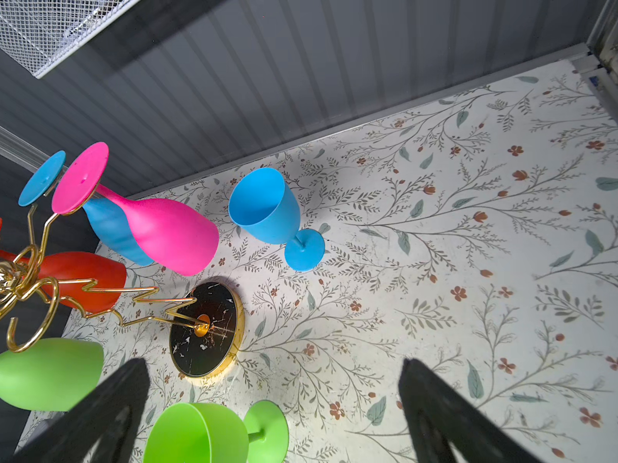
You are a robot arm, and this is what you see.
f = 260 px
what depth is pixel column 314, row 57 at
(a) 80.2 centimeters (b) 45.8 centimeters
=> b
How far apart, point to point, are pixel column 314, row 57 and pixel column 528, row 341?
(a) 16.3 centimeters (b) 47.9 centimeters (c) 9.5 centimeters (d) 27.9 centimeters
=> b
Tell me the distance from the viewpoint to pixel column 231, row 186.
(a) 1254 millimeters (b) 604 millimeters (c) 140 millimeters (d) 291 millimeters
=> b
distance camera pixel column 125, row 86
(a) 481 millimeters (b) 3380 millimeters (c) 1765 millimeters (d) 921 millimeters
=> a
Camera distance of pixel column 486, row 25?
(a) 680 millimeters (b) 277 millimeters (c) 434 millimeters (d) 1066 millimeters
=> c
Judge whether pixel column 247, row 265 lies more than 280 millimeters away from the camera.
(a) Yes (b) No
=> a
